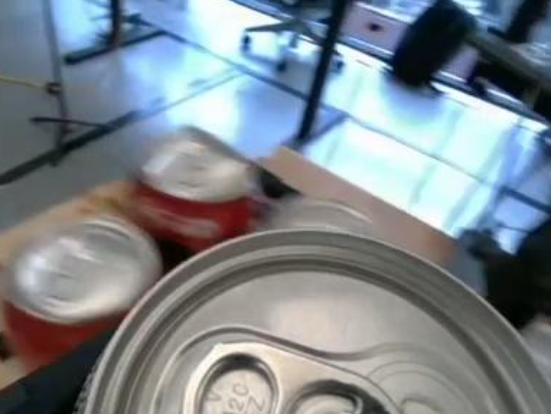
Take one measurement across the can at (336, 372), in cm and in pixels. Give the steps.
True size ≈ 6.1 cm
Opposite edges: (94, 372), (540, 372)
Size in the image = 540 - 94 = 446 px
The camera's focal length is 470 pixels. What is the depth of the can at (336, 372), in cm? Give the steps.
Distance = focal length * true size / size in the image = 470 * 6.1 / 446 = 6.4 cm
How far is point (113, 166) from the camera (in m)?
2.02
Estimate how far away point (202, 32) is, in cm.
307.1
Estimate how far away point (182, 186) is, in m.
0.20
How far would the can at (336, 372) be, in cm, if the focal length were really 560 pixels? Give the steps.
Distance = focal length * true size / size in the image = 560 * 6.1 / 446 = 7.7 cm
